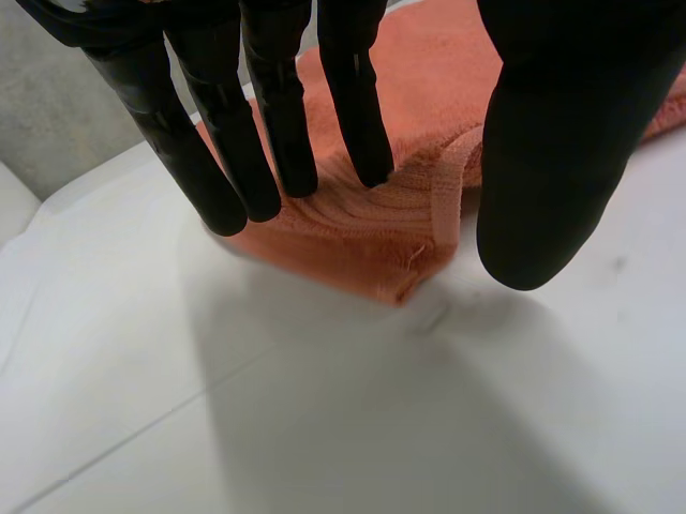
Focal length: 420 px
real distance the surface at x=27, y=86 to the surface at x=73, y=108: 5.1 cm.
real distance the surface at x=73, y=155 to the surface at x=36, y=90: 8.5 cm.
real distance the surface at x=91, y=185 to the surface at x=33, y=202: 10.8 cm.
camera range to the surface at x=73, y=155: 56.4 cm.
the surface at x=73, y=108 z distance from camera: 54.3 cm.
